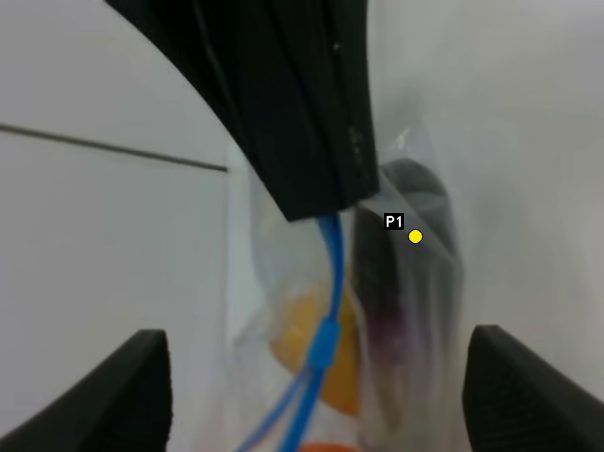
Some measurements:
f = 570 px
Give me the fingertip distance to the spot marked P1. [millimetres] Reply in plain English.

The distance separating the spot marked P1 from the fingertips is 143 mm.

